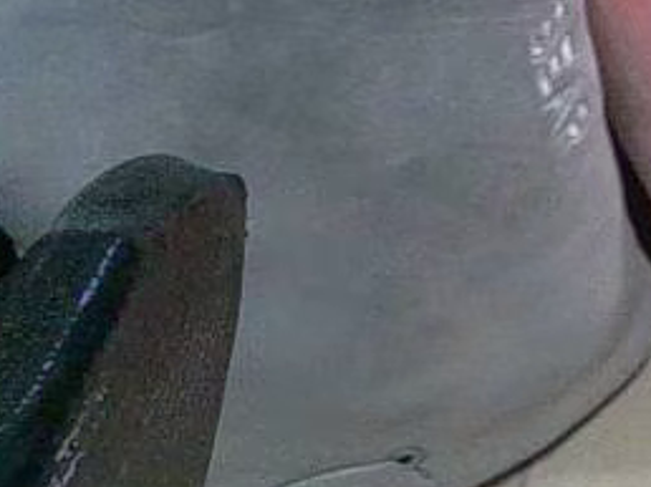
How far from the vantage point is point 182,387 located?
8.9 cm

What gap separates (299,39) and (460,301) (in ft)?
0.440

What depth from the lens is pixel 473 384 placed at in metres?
0.417

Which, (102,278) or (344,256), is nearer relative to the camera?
(102,278)

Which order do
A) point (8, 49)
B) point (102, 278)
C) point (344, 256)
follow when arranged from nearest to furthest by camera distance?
point (102, 278)
point (8, 49)
point (344, 256)

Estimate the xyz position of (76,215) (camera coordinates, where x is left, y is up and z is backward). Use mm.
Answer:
(19, 2, -84)

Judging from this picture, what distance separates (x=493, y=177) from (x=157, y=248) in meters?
0.272

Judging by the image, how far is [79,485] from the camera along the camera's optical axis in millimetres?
70

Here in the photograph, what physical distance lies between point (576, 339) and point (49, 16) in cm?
26.2

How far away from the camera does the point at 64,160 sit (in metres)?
0.299

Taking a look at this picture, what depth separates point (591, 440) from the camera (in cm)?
49.5

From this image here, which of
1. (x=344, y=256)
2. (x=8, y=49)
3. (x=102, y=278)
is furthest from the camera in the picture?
(x=344, y=256)

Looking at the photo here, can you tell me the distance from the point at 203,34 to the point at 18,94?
5.3cm

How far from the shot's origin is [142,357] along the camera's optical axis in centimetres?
7.8

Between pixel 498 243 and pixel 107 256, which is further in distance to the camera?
pixel 498 243

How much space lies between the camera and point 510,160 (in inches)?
13.45

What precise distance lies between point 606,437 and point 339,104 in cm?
27.2

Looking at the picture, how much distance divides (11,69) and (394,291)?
5.57 inches

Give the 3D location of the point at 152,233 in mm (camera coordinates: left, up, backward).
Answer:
(12, 1, -80)

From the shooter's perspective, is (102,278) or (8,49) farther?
(8,49)

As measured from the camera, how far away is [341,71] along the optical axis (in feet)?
0.955

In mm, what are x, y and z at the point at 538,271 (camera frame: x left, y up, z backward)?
(-82, -11, -390)

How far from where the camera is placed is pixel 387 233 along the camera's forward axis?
33.6cm
